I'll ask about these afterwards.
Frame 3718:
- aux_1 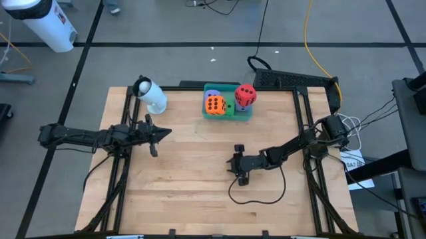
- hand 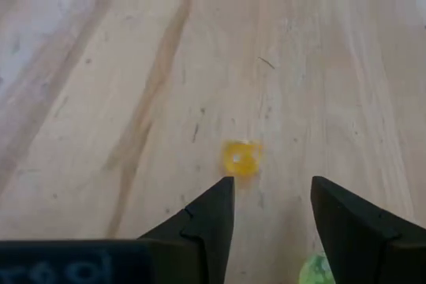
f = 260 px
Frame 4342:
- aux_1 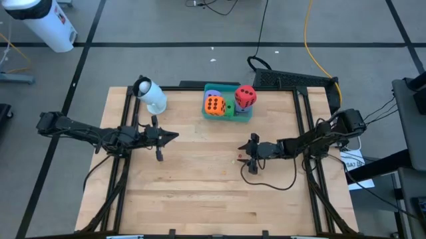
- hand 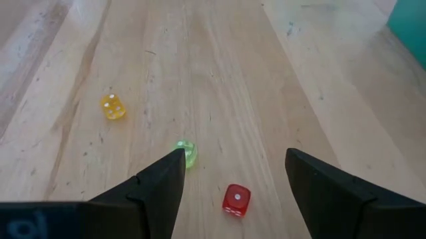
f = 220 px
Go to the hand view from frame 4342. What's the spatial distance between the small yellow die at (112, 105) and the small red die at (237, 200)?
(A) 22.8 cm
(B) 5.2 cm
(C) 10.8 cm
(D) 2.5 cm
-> (C)
